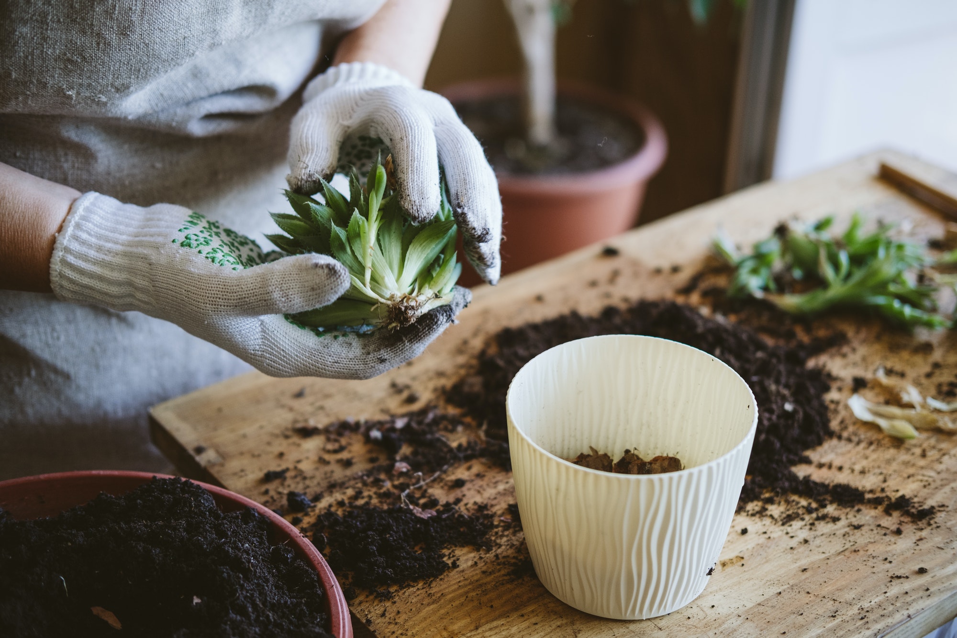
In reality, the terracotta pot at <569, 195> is 10.5 inches wide.
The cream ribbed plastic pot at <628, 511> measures 5.4 inches across.
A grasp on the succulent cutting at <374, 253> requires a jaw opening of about 4.2 inches.
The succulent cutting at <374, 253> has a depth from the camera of 24.3 inches.
